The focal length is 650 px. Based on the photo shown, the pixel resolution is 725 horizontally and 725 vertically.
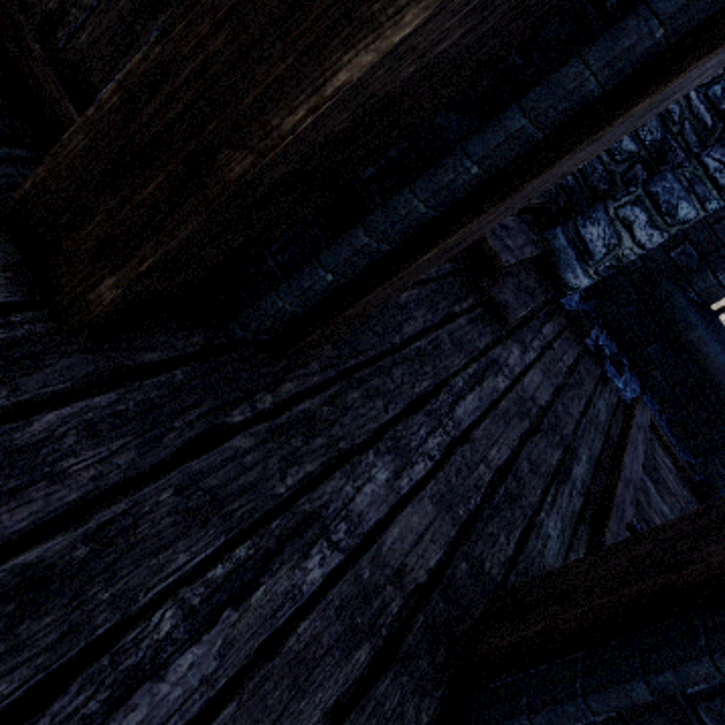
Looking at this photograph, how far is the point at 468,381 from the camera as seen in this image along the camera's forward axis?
131 inches

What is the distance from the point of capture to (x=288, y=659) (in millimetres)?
1729

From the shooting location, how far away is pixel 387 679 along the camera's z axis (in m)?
1.95

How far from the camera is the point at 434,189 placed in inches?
62.7

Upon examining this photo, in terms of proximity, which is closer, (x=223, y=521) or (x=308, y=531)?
(x=223, y=521)

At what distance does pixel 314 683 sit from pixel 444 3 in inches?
63.0

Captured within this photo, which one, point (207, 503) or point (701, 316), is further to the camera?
point (701, 316)

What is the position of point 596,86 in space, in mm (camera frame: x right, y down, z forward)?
(552, -651, 1420)

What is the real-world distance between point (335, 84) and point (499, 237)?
3178mm

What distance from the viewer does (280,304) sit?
1.89 m

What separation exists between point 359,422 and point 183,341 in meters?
0.76

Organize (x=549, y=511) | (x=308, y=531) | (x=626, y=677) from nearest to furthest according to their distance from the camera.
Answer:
(x=626, y=677)
(x=308, y=531)
(x=549, y=511)

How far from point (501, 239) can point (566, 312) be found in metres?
1.62

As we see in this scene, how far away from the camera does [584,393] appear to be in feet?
15.6

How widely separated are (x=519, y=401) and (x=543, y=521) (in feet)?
2.46

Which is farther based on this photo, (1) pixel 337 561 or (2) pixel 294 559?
(1) pixel 337 561

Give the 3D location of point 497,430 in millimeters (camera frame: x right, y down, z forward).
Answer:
(685, 326, 3300)

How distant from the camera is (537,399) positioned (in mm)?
3957

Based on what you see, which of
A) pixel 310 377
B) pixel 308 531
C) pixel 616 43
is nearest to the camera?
pixel 616 43

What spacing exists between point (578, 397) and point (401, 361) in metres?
2.19

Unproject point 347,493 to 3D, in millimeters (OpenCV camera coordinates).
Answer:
(-42, 410, 2193)

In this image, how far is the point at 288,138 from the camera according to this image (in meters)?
1.27

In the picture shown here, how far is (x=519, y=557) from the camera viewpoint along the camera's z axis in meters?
2.86
